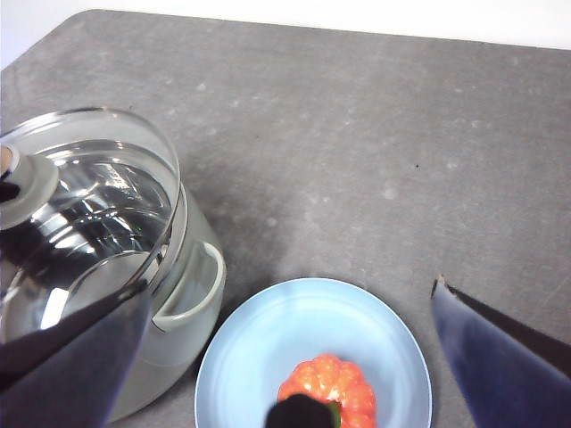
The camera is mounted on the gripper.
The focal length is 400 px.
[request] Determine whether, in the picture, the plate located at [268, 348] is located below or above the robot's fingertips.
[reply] Below
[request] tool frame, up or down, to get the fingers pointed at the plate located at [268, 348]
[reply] Down
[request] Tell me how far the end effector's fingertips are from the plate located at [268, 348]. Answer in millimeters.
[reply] Around 276 mm
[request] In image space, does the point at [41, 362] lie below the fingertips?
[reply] Yes
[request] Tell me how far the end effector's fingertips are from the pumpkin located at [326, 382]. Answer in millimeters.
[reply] Around 207 mm
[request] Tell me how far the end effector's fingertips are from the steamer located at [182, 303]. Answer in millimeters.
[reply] Around 201 mm
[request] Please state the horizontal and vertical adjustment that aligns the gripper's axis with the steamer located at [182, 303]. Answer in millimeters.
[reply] 85 mm left and 105 mm down
